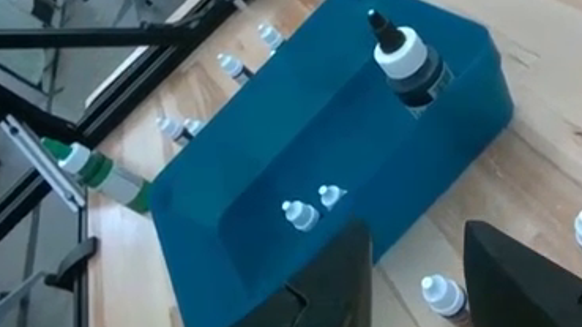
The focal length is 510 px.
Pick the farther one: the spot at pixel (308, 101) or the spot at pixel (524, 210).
the spot at pixel (308, 101)
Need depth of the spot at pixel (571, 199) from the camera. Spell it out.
twenty-seven centimetres
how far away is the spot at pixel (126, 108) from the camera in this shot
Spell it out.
seventy-five centimetres
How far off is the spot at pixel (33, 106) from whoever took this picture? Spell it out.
seventy-two centimetres
